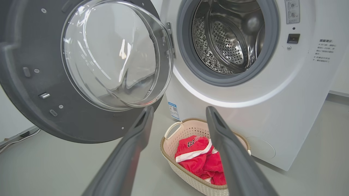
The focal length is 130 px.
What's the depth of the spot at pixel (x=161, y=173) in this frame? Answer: 23.0 in, roughly.
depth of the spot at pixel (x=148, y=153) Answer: Roughly 27.3 in from the viewpoint.
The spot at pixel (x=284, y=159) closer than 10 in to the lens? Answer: no
